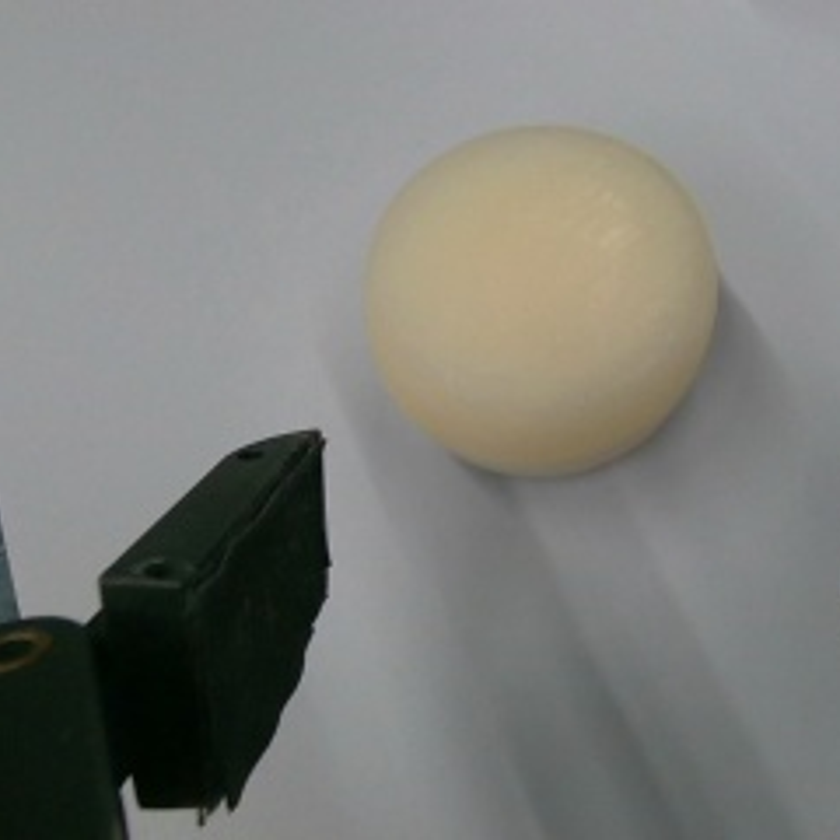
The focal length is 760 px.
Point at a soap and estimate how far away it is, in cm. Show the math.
Pixel: (544, 295)
Edges: (365, 301), (715, 301)
Size in the image = 715 - 365 = 350 px
Real size ≈ 6.1 cm
Distance from the camera = focal length × real size / size in the image = 760 × 6.1 / 350 = 13.2 cm
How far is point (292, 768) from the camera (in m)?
0.137
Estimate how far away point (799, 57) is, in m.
0.187
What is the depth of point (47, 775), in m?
0.050
